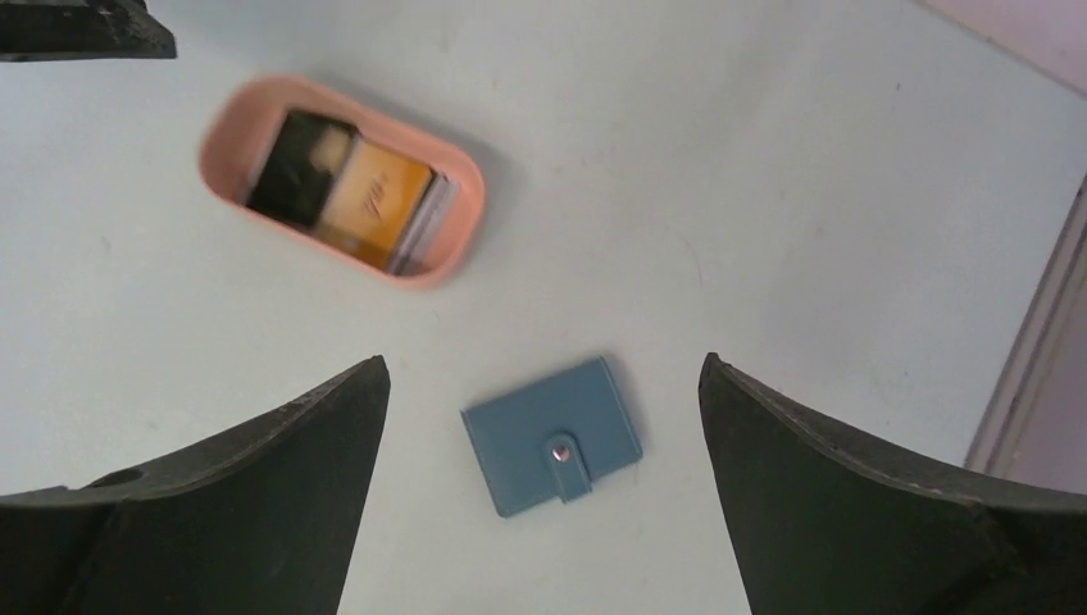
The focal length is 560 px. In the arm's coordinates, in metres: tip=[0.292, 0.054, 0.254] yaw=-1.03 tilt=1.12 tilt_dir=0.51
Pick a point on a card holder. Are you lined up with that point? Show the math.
Card holder: pixel (553, 436)
Spot straight below the gripper: (522, 408)
Error right in the picture ≈ 0.020 m
Error up in the picture ≈ -0.019 m
Picture right, in the arm's axes = (cos(yaw), sin(yaw)) = (cos(-1.03), sin(-1.03)) = (0.515, -0.857)
Picture up, in the arm's axes = (-sin(yaw), cos(yaw)) = (0.857, 0.515)
Move = error right * picture right + error up * picture up = 0.020 * (0.515, -0.857) + (-0.019) * (0.857, 0.515) = (-0.006, -0.027) m
Target = tip + move = (0.292, 0.054) + (-0.006, -0.027) = (0.286, 0.027) m
Length of the move = sqrt((-0.006)^2 + (-0.027)^2) = 0.028 m
Lined up (within 0.02 m)? 0.028 >= 0.02, so no
